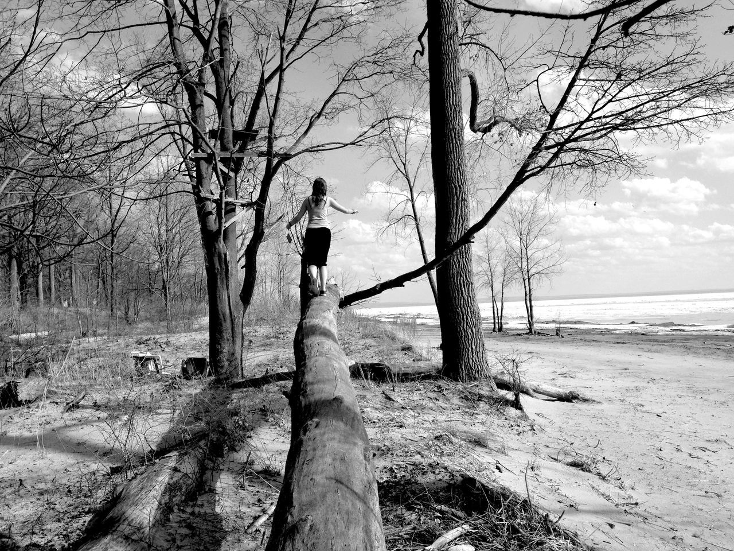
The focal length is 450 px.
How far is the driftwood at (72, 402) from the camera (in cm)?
579.3
